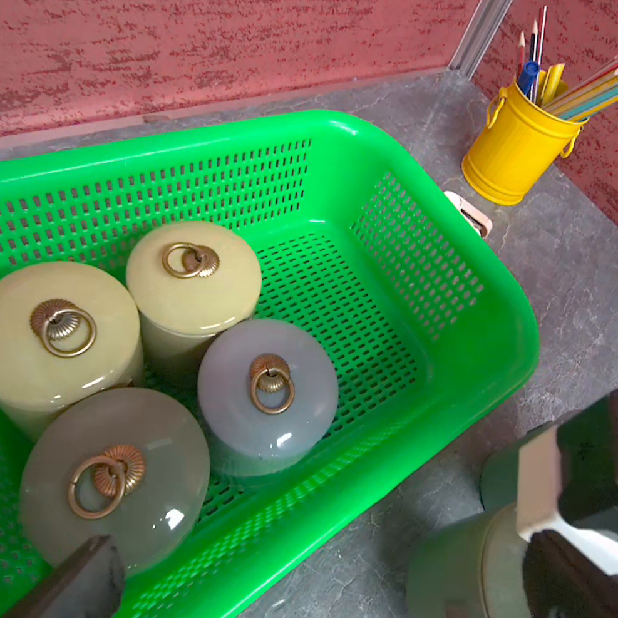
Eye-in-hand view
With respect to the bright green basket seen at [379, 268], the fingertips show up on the left side of the frame.
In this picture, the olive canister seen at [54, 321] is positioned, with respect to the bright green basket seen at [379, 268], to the left.
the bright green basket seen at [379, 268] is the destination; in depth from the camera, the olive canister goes farther
